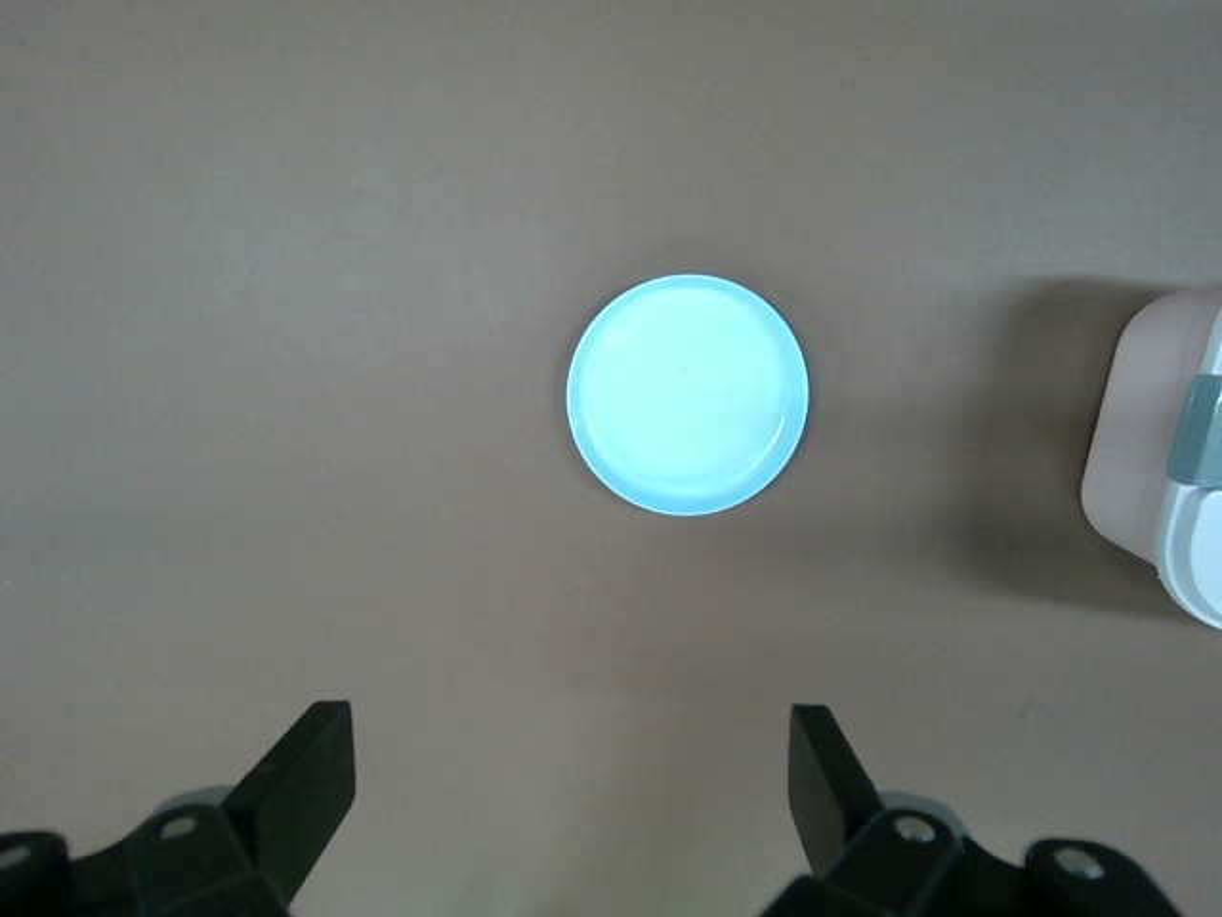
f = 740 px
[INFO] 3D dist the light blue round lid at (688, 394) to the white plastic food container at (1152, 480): 0.32 m
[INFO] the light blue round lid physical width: 0.19 m
